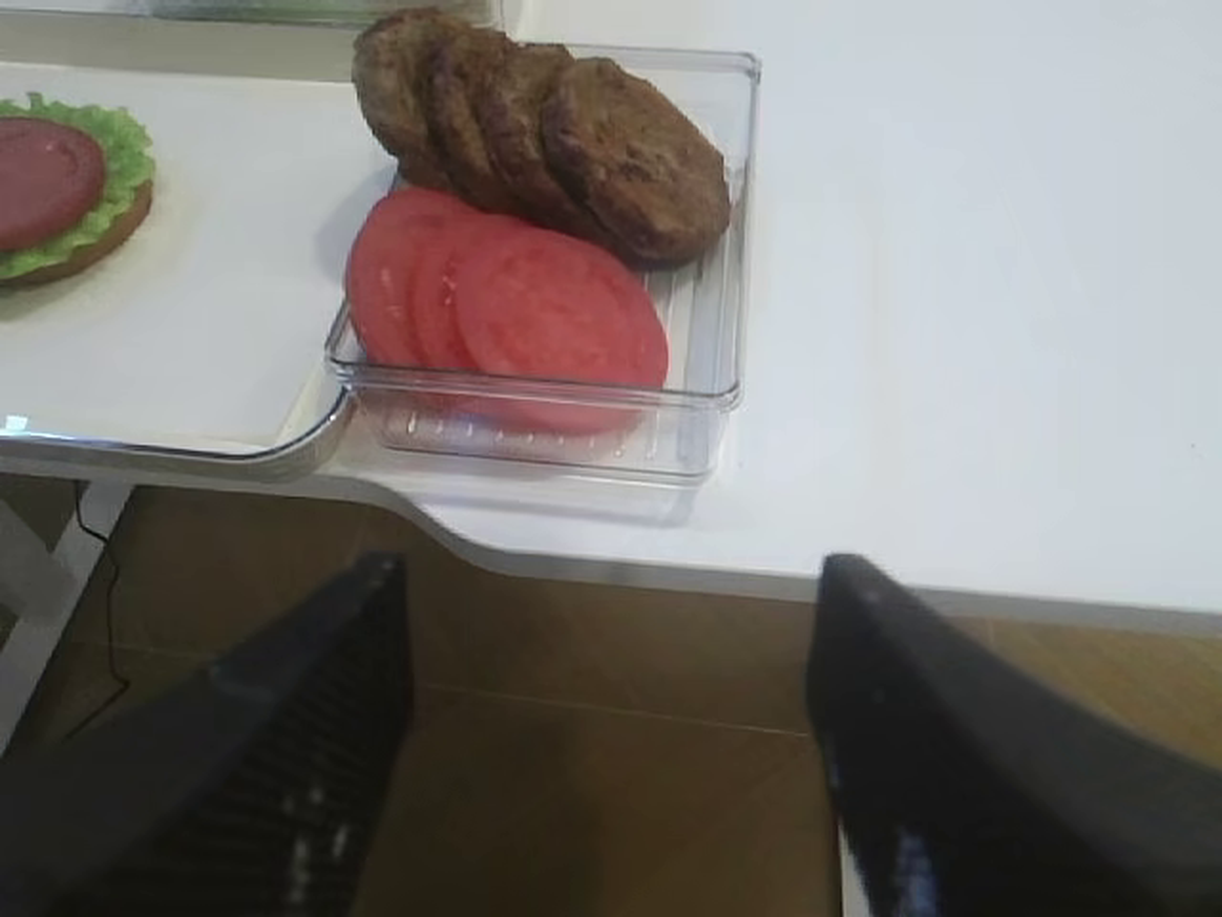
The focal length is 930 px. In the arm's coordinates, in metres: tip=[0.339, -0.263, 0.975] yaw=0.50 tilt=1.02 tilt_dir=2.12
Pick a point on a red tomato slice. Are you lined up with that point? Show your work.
Red tomato slice: pixel (409, 214)
Where the gripper would land if lowered straight down: (655, 880)
Gap right in the picture ~ -0.077 m
Gap up in the picture ~ 0.199 m
Picture right, in the arm's axes = (cos(yaw), sin(yaw)) = (cos(0.50), sin(0.50)) = (0.878, 0.479)
Picture up, in the arm's axes = (-sin(yaw), cos(yaw)) = (-0.479, 0.878)
Move = gap right * picture right + gap up * picture up = -0.077 * (0.878, 0.479) + 0.199 * (-0.479, 0.878) = (-0.163, 0.138) m
Target = tip + move = (0.339, -0.263) + (-0.163, 0.138) = (0.176, -0.125) m
Distance to move = sqrt((-0.163)**2 + 0.138**2) = 0.214 m
Lined up (within 0.02 m)? 0.214 >= 0.02, so no
